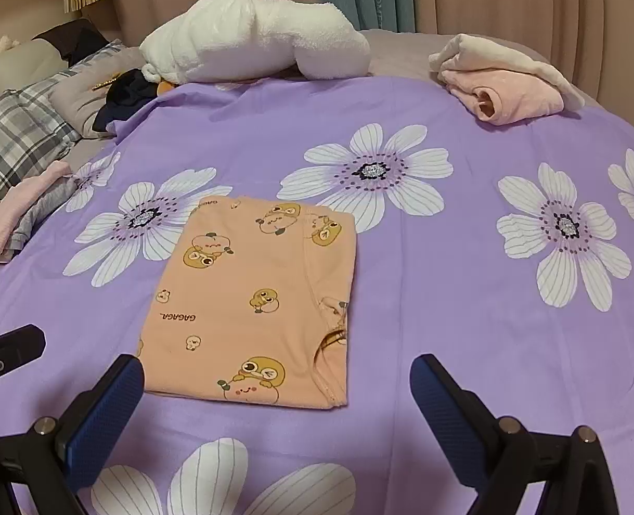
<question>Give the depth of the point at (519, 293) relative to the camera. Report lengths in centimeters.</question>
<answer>Roughly 26.9 centimeters from the viewpoint.</answer>
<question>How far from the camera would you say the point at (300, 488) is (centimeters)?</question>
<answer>Estimated at 17.3 centimeters.</answer>
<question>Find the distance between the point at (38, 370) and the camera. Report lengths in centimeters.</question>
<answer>That's 23.6 centimeters.</answer>
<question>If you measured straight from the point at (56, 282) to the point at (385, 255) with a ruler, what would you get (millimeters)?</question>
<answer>Just about 432 millimeters.</answer>
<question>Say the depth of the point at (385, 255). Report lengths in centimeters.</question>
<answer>32.0 centimeters or so.</answer>
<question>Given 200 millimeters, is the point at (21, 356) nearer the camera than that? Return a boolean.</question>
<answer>true</answer>
